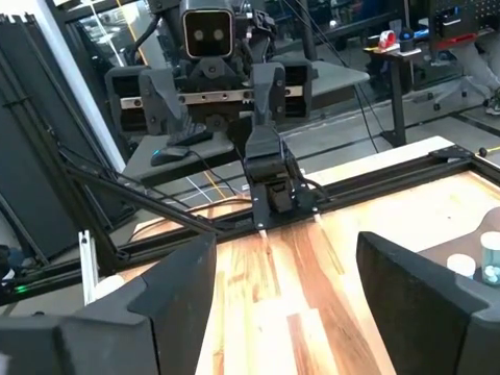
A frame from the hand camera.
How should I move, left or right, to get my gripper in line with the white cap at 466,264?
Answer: Right for the white cap at 466,264.
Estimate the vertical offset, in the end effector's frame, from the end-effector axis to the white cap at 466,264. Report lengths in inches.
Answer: Go 6.0 inches down.
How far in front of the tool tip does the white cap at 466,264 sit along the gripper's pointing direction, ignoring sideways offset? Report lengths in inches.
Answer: 8.6 inches or so.
